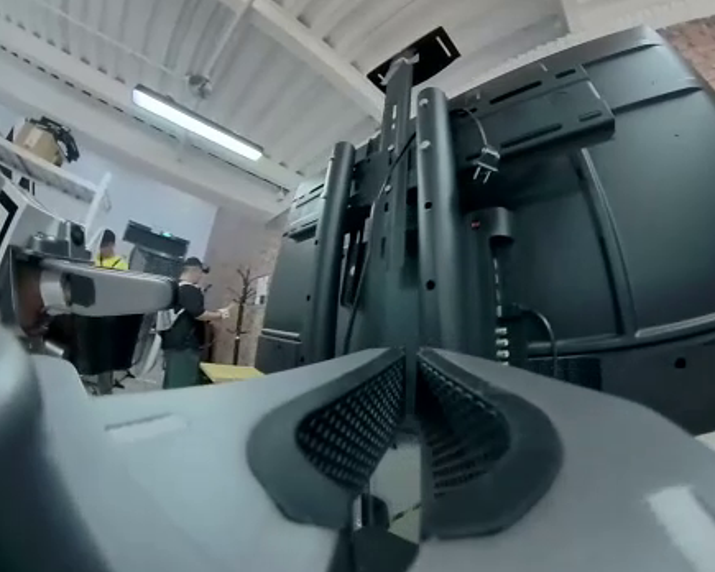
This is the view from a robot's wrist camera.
Q1. Which is the more faraway one, the spot at (521, 217) or the spot at (334, 74)?
[A] the spot at (334, 74) [B] the spot at (521, 217)
A1. A

Q2. Find the real distance, not the image one, between the spot at (461, 15) and the spot at (288, 106).
[A] 1547 mm [B] 714 mm
A2. A

Q3. What is the distance between the spot at (521, 217) and the spot at (334, 74), measured point to point?
[A] 798 mm [B] 1679 mm [C] 1157 mm [D] 2435 mm
A3. B

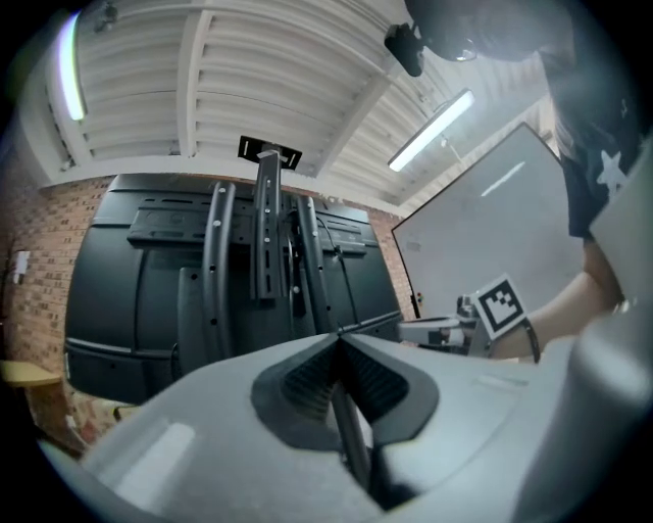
Q4. Which is the more faraway one, the spot at (279, 242) or the spot at (206, 162)?
[A] the spot at (279, 242) [B] the spot at (206, 162)
A4. B

Q5. Find the real distance, not the image one, between the spot at (466, 200) and the spot at (432, 134).
[A] 954 mm [B] 1584 mm
A5. A

Q6. What is the distance between the spot at (425, 168) and the spot at (409, 273), measured point to point?
[A] 2000 mm [B] 1340 mm
A6. A

